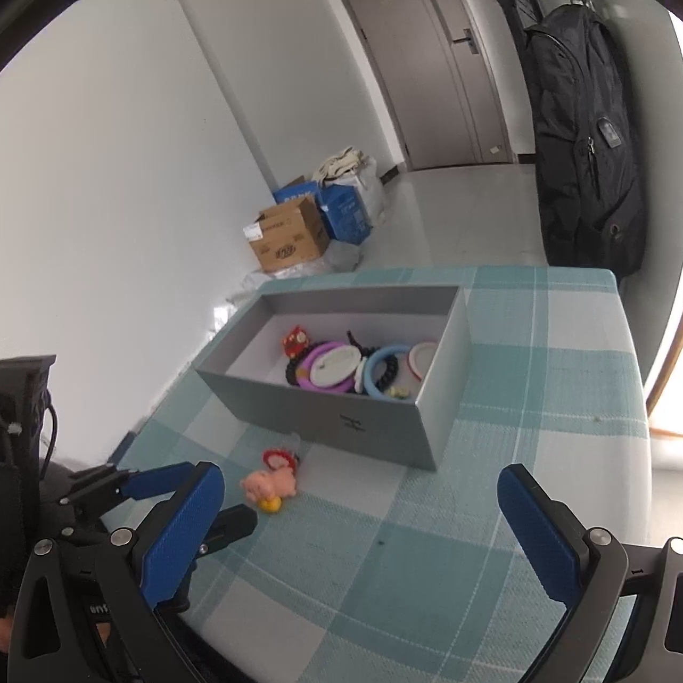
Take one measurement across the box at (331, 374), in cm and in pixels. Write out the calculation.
Actual span ≈ 11.5 cm
Edges: (316, 441), (352, 287)
Span in pixels = √((352 − 316)² + (441 − 287)²) = 158 px
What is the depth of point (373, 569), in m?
0.152
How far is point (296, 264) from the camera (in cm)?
121.8
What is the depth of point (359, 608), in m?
0.137
